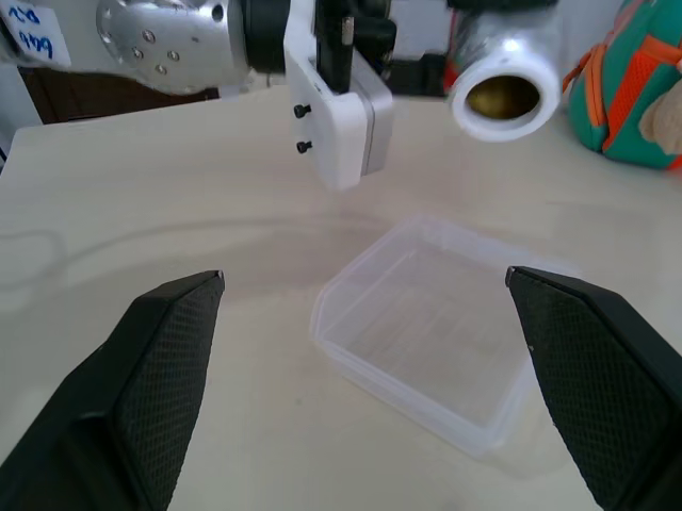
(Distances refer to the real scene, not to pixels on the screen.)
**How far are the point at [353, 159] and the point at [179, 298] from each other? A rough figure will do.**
10 cm

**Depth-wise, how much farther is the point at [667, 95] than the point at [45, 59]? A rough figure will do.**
14 cm

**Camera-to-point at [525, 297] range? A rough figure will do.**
9 cm

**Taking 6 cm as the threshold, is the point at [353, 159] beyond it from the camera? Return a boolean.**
True

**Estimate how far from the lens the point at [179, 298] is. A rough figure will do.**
8 cm

